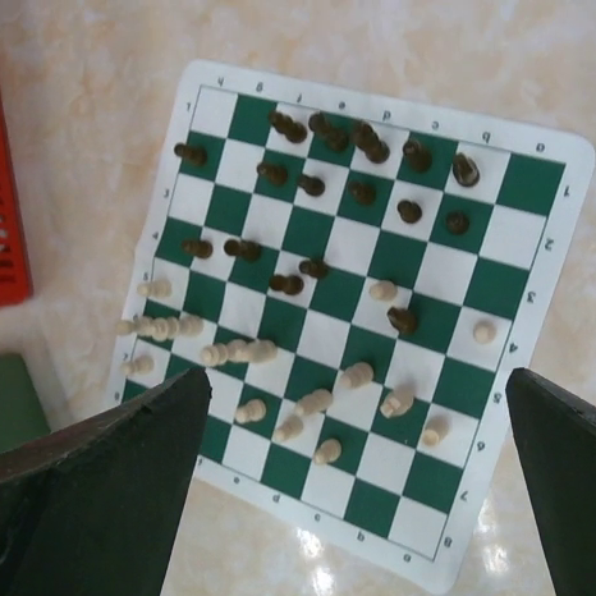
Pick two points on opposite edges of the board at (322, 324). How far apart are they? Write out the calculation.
True size: about 33.4 cm
Opposite edges: (264, 508), (394, 100)
Size in pixels = sqrt((394 - 264)^2 + (508 - 100)^2) = 428 px
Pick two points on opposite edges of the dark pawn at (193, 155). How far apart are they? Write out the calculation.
True size: about 2.5 cm
Opposite edges: (174, 152), (206, 157)
Size in pixels = sqrt((206 - 174)^2 + (157 - 152)^2) = 32 px
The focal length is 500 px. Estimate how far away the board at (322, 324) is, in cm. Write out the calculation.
Depth = focal length * true size / size in pixels = 500 * 33.4 / 428 = 39.0 cm
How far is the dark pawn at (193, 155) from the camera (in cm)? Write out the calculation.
Depth = focal length * true size / size in pixels = 500 * 2.5 / 32 = 39.1 cm
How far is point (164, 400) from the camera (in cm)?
11.5
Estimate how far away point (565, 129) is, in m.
0.334
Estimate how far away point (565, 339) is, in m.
0.338
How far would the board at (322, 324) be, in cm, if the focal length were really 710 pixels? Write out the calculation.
Depth = focal length * true size / size in pixels = 710 * 33.4 / 428 = 55.4 cm
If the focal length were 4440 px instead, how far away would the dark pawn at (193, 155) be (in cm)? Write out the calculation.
Depth = focal length * true size / size in pixels = 4440 * 2.5 / 32 = 346.9 cm
